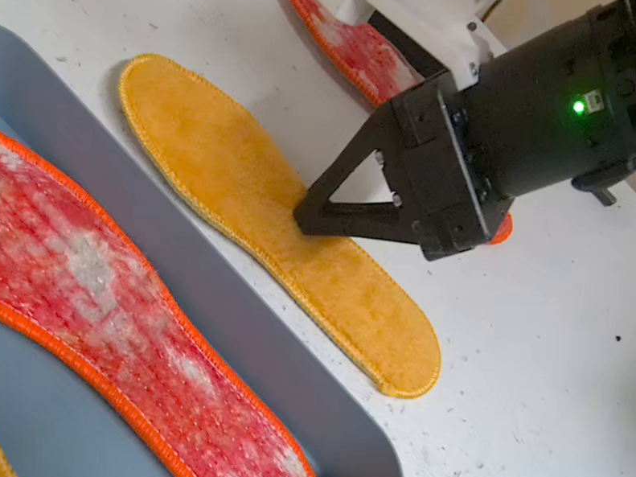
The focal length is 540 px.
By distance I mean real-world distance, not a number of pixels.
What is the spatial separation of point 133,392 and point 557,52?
210 mm

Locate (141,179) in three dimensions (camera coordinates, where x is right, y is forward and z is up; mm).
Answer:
(-77, 230, 24)

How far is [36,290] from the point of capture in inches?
7.86

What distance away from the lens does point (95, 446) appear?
0.631 feet

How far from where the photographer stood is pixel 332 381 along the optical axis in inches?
9.14

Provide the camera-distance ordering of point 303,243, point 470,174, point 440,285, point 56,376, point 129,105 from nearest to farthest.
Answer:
point 56,376, point 470,174, point 129,105, point 303,243, point 440,285

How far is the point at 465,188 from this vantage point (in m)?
0.254

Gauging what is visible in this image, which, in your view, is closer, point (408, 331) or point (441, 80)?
point (441, 80)

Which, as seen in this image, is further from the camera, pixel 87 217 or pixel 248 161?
pixel 248 161

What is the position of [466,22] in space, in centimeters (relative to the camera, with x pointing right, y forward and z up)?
(6.1, 28.0, 8.7)

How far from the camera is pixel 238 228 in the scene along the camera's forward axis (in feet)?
0.964

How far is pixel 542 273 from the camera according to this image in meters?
0.451

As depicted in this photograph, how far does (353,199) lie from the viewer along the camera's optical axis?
32.4 centimetres

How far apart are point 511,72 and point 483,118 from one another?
1.8cm

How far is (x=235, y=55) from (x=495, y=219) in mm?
199

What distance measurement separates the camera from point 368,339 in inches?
12.03

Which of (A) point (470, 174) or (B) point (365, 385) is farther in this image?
(B) point (365, 385)

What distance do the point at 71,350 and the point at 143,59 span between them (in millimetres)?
179

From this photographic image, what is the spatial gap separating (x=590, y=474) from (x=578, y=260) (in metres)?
0.174

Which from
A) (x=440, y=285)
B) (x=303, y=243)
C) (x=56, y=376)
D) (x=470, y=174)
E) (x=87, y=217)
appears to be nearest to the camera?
(x=56, y=376)

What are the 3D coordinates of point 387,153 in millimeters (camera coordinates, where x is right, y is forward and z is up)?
(30, 281, 36)

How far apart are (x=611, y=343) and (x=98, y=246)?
1.275 feet

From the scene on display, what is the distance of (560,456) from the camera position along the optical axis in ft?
1.175
